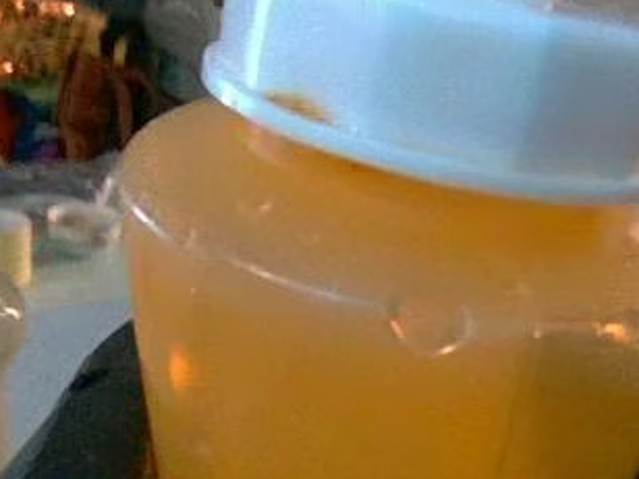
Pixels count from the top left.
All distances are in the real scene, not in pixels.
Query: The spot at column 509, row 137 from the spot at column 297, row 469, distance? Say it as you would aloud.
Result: three centimetres
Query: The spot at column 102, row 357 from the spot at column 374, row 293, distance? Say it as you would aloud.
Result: three centimetres
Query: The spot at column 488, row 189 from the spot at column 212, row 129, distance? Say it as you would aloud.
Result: two centimetres
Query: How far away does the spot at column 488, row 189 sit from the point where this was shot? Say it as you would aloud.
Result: six centimetres
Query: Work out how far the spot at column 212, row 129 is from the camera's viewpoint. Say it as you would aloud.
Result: six centimetres
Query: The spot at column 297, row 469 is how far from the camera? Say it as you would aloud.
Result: six centimetres
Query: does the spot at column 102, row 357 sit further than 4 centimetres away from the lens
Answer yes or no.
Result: yes
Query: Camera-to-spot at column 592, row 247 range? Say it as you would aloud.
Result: six centimetres
